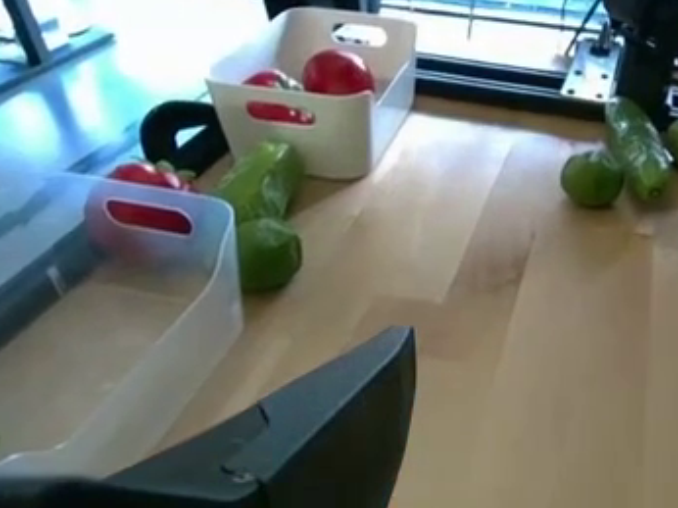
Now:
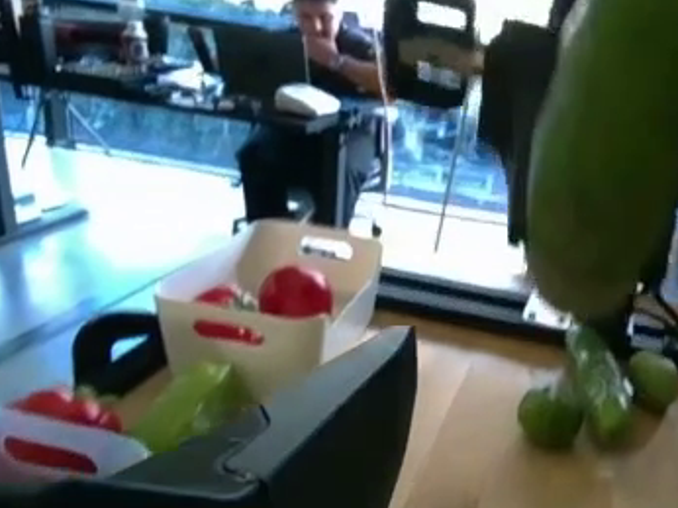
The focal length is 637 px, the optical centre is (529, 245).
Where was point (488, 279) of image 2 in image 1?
[524, 62]
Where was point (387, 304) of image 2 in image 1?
[426, 88]
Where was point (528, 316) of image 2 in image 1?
[566, 92]
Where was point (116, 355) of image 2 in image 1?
[181, 143]
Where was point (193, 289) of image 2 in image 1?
[239, 74]
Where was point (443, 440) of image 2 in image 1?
[492, 205]
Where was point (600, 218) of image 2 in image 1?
moved
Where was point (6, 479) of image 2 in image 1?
[116, 240]
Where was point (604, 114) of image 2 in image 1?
moved
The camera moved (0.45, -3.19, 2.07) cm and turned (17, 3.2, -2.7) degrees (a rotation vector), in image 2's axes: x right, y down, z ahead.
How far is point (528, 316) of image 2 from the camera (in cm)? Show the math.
In image 1: (566, 92)
Lens distortion: small
Corrected for the turn = (566, 92) rotated by (-17, -3.2, 2.7) degrees = (532, 285)
Disparity in y = 285 − 316 = -31 px
Pixels from centre = 285 − 245 = 40 px
Depth = (focal length × move down − pixels from centre × move ahead) / disparity = (637 × (-3.19) − 40 × 2.07) / (-31) = (-2032.03 − 82.8) / (-31) = -2114.83 / (-31) = 68.2 cm
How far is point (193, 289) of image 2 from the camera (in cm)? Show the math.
In image 1: (239, 74)
Lens distortion: small
Corrected for the turn = (239, 74) rotated by (-17, -3.2, 2.7) degrees = (211, 251)
Disparity in y = 251 − 289 = -38 px
Pixels from centre = 251 − 245 = 6 px
Depth = (focal length × move down − pixels from centre × move ahead) / disparity = (637 × (-3.19) − 6 × 2.07) / (-38) = (-2032.03 − 12.42) / (-38) = -2044.45 / (-38) = 53.8 cm
